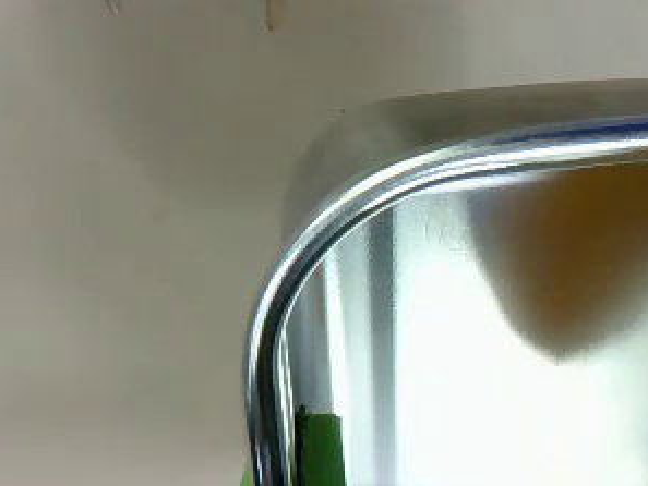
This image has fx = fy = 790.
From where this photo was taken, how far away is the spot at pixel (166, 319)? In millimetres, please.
about 301 mm
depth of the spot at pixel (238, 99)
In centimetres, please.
about 27.3 cm
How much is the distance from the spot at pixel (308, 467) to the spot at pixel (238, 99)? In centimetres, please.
about 17.4 cm
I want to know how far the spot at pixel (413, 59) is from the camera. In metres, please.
about 0.278 m
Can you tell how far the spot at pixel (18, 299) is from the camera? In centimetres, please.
about 28.7 cm
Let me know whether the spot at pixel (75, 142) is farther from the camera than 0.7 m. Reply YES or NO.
NO
